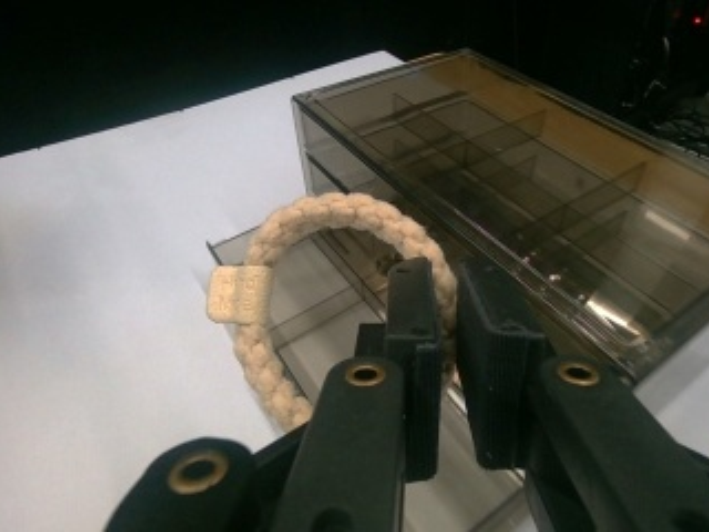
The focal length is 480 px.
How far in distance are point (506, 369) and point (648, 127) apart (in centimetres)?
208.4

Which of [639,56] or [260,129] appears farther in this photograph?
[639,56]

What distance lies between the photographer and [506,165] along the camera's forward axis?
30.1 cm

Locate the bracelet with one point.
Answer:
(337, 238)

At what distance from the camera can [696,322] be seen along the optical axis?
15.3 cm

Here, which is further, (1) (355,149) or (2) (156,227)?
(2) (156,227)

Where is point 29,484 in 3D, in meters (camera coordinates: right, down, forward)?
(-0.154, 0.104, 0.241)

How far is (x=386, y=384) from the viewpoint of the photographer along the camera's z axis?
0.066 metres

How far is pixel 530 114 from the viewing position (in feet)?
0.960

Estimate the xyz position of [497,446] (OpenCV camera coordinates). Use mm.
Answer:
(23, 29, 75)

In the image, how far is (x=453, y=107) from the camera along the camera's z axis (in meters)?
0.338

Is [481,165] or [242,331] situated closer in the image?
[242,331]

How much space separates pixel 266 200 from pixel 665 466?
368mm

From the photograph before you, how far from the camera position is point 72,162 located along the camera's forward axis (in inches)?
17.56

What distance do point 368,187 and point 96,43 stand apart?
674 millimetres

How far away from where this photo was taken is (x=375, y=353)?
0.088m

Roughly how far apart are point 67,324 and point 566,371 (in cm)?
32.1

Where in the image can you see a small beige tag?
(238, 293)

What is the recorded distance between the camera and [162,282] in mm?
333
